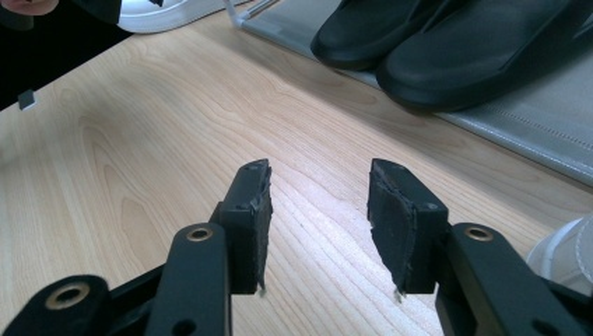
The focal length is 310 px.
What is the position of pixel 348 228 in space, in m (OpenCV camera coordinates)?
(0.036, 0.042, 0.206)

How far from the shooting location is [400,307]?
0.561 feet

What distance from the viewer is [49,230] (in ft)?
0.889

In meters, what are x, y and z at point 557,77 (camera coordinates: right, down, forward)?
(0.205, -0.071, 0.237)

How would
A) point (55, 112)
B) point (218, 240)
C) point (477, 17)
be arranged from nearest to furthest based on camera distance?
point (218, 240) → point (477, 17) → point (55, 112)

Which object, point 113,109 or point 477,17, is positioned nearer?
point 477,17

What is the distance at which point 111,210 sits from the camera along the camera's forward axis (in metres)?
0.268

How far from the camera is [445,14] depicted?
0.871 feet

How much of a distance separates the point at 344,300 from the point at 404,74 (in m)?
0.167

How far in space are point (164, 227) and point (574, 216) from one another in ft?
0.912

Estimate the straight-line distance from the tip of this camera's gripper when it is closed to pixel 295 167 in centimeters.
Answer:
13.7

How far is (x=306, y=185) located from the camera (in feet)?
0.774

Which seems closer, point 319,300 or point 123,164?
point 319,300

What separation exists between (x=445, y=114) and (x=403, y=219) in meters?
0.188

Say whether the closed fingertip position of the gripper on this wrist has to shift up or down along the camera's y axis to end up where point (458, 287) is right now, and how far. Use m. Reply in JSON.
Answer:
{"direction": "down", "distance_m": 0.020}

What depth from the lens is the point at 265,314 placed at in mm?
185

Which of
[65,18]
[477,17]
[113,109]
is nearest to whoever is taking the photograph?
[477,17]

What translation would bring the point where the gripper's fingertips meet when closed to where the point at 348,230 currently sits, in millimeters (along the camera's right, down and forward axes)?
(27, 36, 94)

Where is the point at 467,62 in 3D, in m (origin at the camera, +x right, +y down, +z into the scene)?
(0.129, -0.079, 0.226)

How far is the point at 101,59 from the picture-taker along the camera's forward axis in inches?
18.24

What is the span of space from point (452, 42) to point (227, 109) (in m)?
0.214

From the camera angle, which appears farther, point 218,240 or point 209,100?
point 209,100

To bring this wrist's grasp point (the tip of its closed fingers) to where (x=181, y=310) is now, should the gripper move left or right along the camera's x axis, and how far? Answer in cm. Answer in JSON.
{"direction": "left", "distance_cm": 2.8}

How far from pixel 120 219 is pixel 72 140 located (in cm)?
15.9

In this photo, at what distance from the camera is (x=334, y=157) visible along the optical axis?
246mm

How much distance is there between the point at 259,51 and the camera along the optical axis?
0.371m

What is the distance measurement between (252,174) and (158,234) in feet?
0.608
